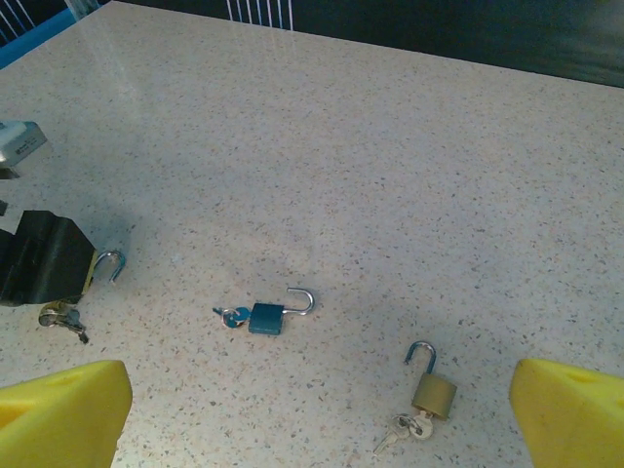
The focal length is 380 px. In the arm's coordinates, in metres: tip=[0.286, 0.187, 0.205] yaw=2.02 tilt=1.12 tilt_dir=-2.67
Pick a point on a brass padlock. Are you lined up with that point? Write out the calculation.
Brass padlock: pixel (436, 395)
Going straight down, the gripper lands: below the picture
Error right in the picture ≈ 0.074 m
Error up in the picture ≈ 0.044 m
Picture right, in the arm's axes = (cos(yaw), sin(yaw)) = (cos(2.02), sin(2.02)) = (-0.434, 0.901)
Picture up, in the arm's axes = (-sin(yaw), cos(yaw)) = (-0.901, -0.434)
Move = error right × picture right + error up × picture up = 0.074 × (-0.434, 0.901) + 0.044 × (-0.901, -0.434) = (-0.072, 0.048) m
Target = tip + move = (0.286, 0.187) + (-0.072, 0.048) = (0.214, 0.235) m
Distance to move = √((-0.072)² + 0.048²) = 0.087 m
Lined up (within 0.02 m)? 0.087 ≥ 0.02, so no
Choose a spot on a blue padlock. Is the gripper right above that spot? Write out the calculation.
Blue padlock: pixel (265, 318)
Going straight down, the gripper lands: below the picture
Error right in the picture ≈ -0.049 m
Error up in the picture ≈ 0.105 m
Picture right, in the arm's axes = (cos(yaw), sin(yaw)) = (cos(2.02), sin(2.02)) = (-0.434, 0.901)
Picture up, in the arm's axes = (-sin(yaw), cos(yaw)) = (-0.901, -0.434)
Move = error right × picture right + error up × picture up = -0.049 × (-0.434, 0.901) + 0.105 × (-0.901, -0.434) = (-0.073, -0.090) m
Target = tip + move = (0.286, 0.187) + (-0.073, -0.090) = (0.213, 0.097) m
Distance to move = √((-0.073)² + (-0.090)²) = 0.116 m
Lined up (within 0.02 m)? 0.116 ≥ 0.02, so no
